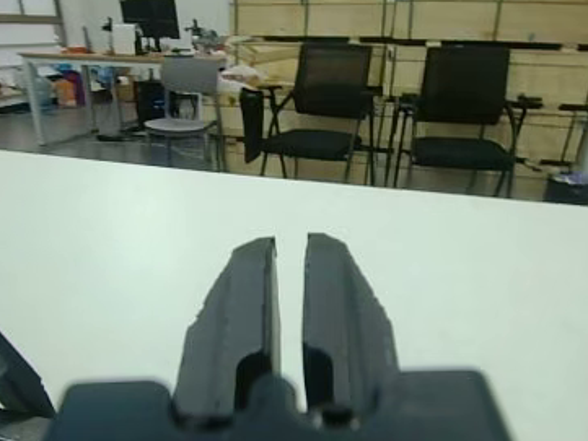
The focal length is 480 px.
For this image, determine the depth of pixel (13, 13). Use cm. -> 488.7
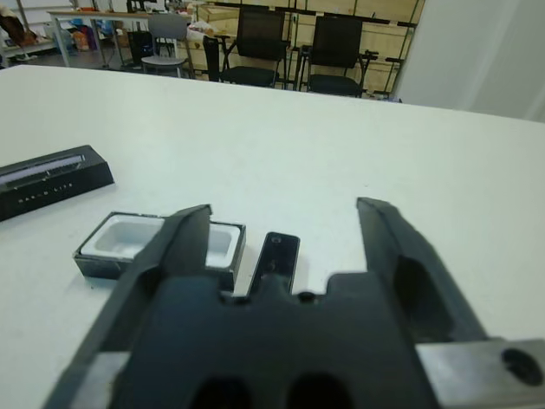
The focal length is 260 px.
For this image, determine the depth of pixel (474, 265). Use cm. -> 21.9
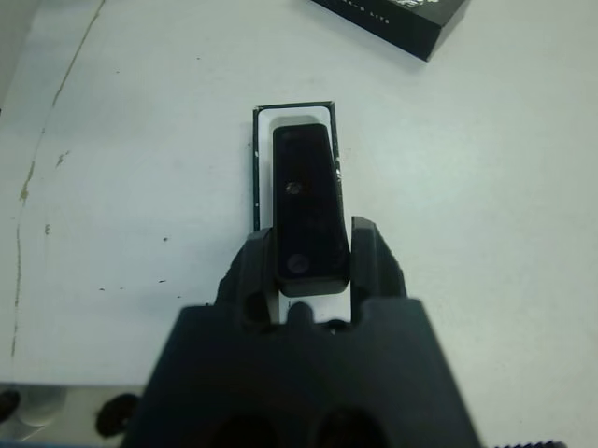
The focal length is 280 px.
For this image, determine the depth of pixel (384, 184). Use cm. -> 16.9
